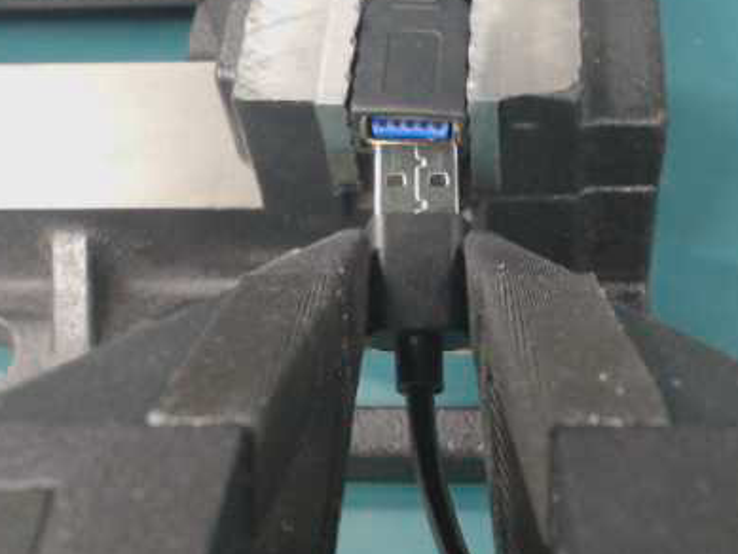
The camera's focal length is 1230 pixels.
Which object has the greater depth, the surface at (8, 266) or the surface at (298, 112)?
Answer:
the surface at (8, 266)
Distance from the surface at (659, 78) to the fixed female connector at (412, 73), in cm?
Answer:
3.6 cm
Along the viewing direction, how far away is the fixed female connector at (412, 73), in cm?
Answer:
17.1 cm
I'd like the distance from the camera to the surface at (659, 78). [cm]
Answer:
17.6 cm
